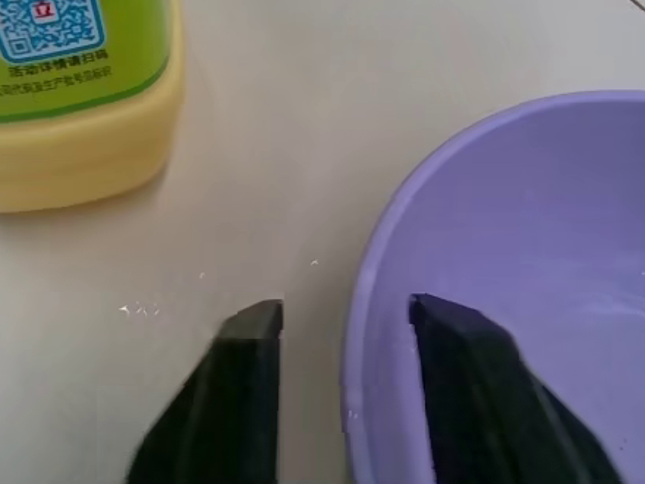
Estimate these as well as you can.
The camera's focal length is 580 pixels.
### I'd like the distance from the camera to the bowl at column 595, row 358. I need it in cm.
Approximately 13.5 centimetres

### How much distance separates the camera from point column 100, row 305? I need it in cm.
Approximately 13.6 centimetres

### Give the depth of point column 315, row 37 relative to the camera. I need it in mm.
Approximately 201 millimetres

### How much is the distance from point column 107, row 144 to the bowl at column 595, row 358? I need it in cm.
Approximately 12.3 centimetres

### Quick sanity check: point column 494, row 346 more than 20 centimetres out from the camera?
No

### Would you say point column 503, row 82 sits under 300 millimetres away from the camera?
Yes

